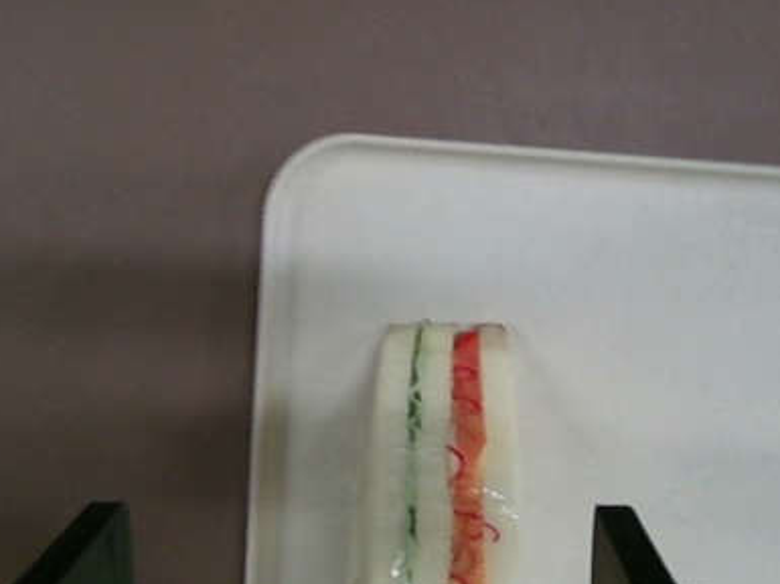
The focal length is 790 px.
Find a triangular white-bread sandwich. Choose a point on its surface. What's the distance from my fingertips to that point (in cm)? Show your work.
Where the fingertips would meet: pixel (368, 516), depth ≈ 16.3 cm
Triangular white-bread sandwich: pixel (446, 528), depth ≈ 23.2 cm
Forward = object depth − fingertip depth = 23.2 − 16.3 = 6.9 cm
Right of the fingertips ≈ 1.8 cm
Down from the fingertips ≈ 2.6 cm
Total distance = √(forward² + right² + down²) = √(6.9² + 1.8² + 2.6²) = 7.6 cm
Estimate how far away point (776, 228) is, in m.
0.319
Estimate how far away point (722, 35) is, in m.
0.314
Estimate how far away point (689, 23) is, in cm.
31.3
